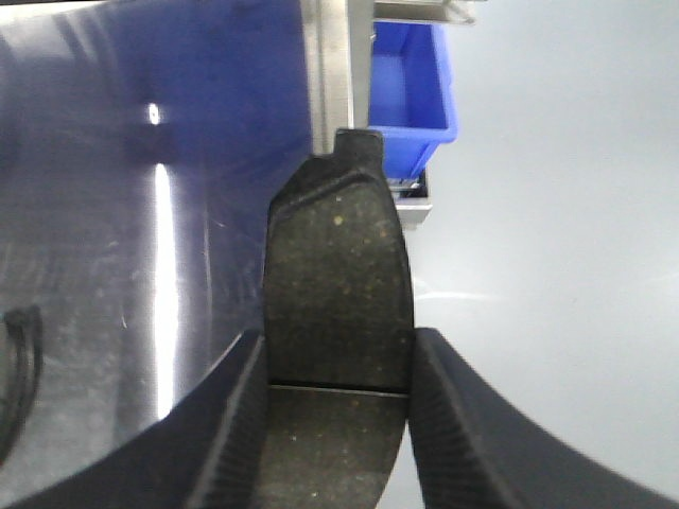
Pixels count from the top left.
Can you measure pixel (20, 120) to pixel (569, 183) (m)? 1.304 m.
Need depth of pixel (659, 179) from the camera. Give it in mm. 1389 mm.
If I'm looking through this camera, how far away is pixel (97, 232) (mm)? 365 mm.
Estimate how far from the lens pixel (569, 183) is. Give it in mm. 1392 mm.
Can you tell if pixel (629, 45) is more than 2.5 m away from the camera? No.
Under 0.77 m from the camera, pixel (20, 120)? Yes.
